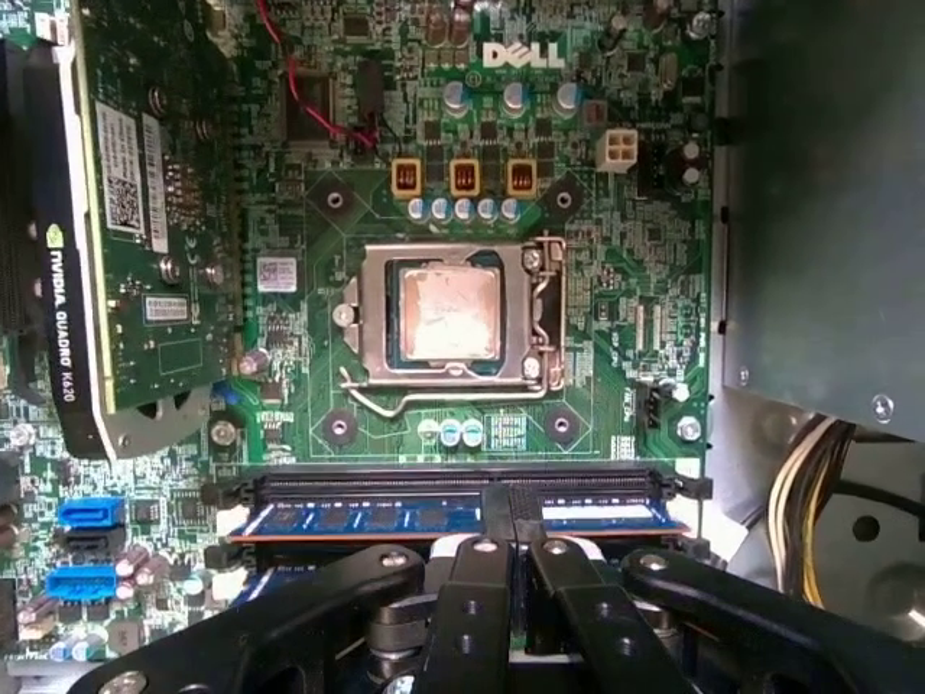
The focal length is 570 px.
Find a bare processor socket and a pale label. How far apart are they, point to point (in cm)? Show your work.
Bare processor socket: pixel (441, 310), depth ~ 18.5 cm
Pale label: pixel (601, 512), depth ~ 18.7 cm
Offset in the image plane ~ 8.4 cm
Depth offset = 18.7 - 18.5 = 0.2 cm
Total distance = sqrt(offset in the image plane**2 + depth offset**2) = sqrt(8.4**2 + 0.2**2) = 8.4 cm
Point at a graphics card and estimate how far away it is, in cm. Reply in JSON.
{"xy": [132, 217], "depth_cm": 12.6}
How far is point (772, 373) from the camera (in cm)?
17.0
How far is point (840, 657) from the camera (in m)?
0.080
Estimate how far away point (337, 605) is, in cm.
9.9
